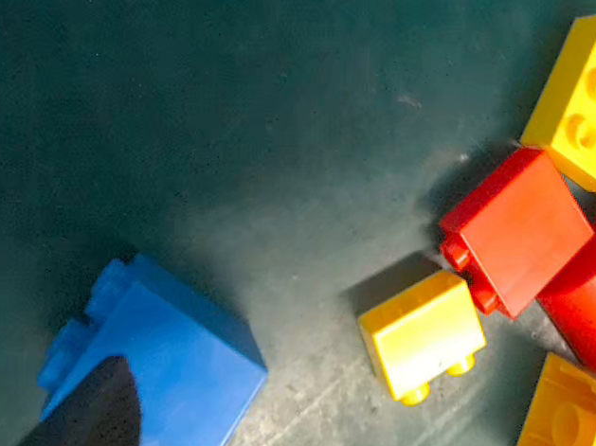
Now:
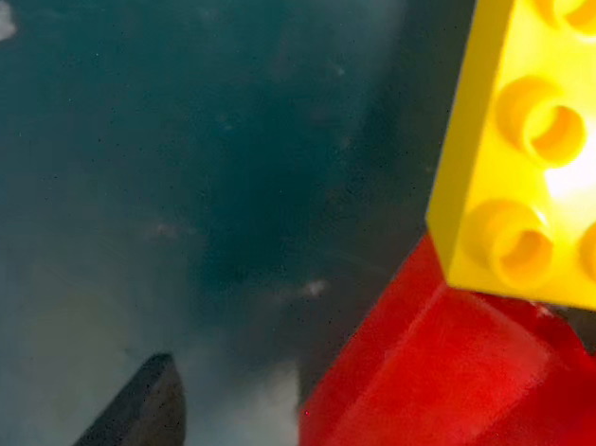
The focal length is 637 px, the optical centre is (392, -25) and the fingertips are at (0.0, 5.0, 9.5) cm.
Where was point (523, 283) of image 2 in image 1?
[582, 157]
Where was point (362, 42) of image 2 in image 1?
[514, 48]
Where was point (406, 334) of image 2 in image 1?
[528, 168]
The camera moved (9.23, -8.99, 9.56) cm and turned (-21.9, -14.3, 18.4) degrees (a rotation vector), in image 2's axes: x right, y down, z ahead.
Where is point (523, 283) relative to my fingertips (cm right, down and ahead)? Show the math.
Match in image 1: (582, 157)
Lens distortion: small
Without the rotation = (582, 157) rotated by (21.9, 14.3, -18.4) degrees = (781, -186)
Disparity in y = -186 - 283 = -469 px
Pixels from centre = -186 - (-25) = -161 px
Depth = (focal length · move down - pixels from centre · move ahead) / disparity = (637 · (-8.99) - (-161) · 9.56) / (-469) = (-5726.63 - (-1539.16)) / (-469) = -4187.47 / (-469) = 8.9 cm
Right of the camera ≈ 1.8 cm
Down from the camera ≈ 4.0 cm
From the fingertips = (right, down, depth) - fingertips = (1.8, 4.0, 8.9) - (0.0, 5.0, 9.5) = (1.8, -1.0, -0.6) cm
Would closing now pinch that exact spot? maybe
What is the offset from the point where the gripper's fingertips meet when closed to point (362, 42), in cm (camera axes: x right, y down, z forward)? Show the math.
Match in image 1: (514, 48)
Lens distortion: small
Without the rotation = (514, 48) rotated by (21.9, 14.3, -18.4) degrees = (677, -279)
Disparity in y = -279 - 42 = -321 px
Pixels from centre = -279 - (-25) = -254 px
Depth = (focal length · move down - pixels from centre · move ahead) / disparity = (637 · (-8.99) - (-254) · 9.56) / (-321) = (-5726.63 - (-2428.24)) / (-321) = -3298.39 / (-321) = 10.3 cm
Right of the camera = (x - centre x) · depth / focal length = (362 - 392) · 10.3 / 637 = -0.5 cm
Down from the camera = (y - centre y) · depth / focal length = (42 - (-25)) · 10.3 / 637 = 1.1 cm
From the fingertips = (right, down, depth) - fingertips = (-0.5, 1.1, 10.3) - (0.0, 5.0, 9.5) = (-0.5, -3.9, 0.8) cm
Would closing now pinch that exact spot? no
